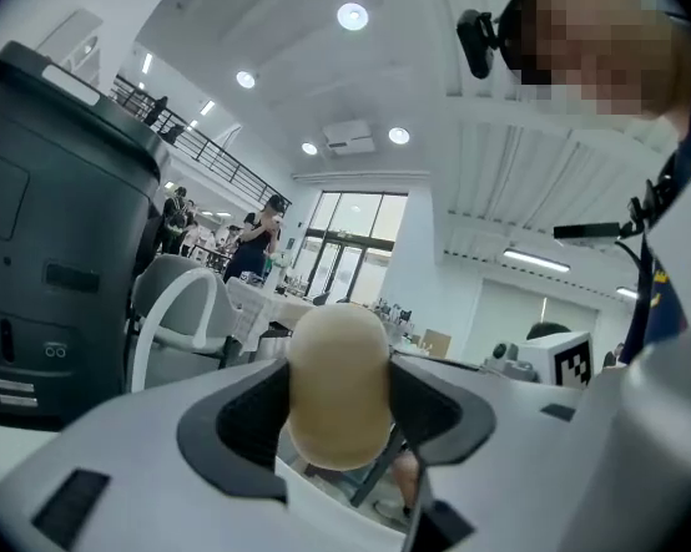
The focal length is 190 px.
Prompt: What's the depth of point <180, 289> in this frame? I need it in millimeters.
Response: It's 186 millimeters away.

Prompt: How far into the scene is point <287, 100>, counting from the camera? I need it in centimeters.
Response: The depth is 372.7 centimeters.

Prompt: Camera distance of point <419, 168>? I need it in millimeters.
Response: 4634 millimeters.

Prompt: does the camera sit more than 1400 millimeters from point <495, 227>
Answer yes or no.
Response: yes

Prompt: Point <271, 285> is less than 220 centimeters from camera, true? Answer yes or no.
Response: yes

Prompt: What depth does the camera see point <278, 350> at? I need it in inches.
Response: 76.5 inches from the camera.

